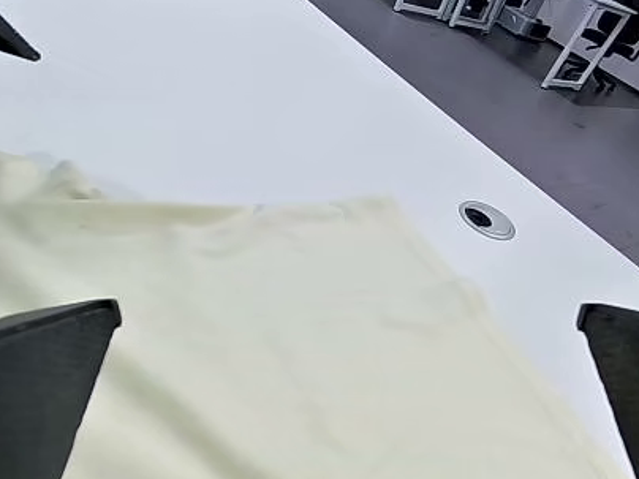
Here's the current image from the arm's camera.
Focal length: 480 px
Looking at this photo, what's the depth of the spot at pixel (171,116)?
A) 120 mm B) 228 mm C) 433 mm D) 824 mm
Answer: C
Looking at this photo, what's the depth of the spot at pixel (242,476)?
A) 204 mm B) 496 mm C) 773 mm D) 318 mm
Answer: A
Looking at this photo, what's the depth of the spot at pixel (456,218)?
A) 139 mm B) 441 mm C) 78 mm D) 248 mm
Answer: B
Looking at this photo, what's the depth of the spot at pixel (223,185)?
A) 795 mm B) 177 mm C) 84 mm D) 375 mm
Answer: D
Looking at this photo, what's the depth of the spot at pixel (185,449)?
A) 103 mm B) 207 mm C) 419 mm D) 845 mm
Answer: B
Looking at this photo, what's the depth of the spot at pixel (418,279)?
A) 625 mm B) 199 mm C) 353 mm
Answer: C
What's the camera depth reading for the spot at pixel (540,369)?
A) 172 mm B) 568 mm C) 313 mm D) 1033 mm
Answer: C
